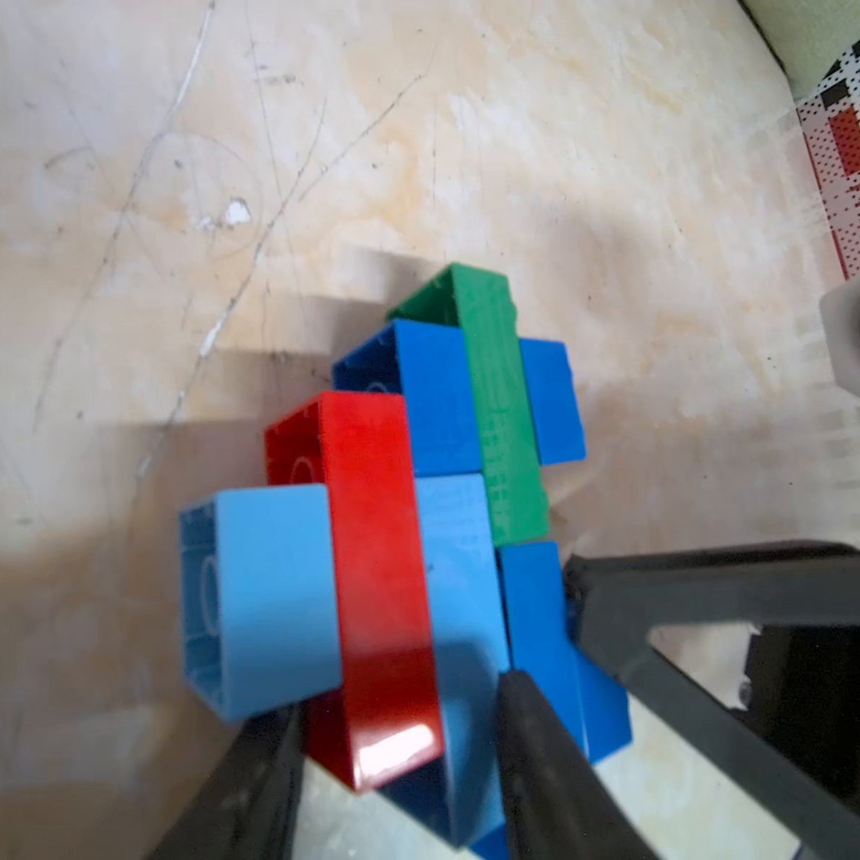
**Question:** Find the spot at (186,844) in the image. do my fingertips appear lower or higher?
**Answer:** higher

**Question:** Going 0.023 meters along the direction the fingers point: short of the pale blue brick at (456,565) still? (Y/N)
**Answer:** N

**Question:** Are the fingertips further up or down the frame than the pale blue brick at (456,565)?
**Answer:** down

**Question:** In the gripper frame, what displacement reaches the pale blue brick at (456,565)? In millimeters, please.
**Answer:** right by 12 / up by 21 / forward by 12

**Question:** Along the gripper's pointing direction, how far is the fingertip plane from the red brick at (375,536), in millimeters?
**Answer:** 7

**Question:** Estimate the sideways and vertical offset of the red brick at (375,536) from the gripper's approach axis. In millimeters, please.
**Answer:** left by 4 / up by 32

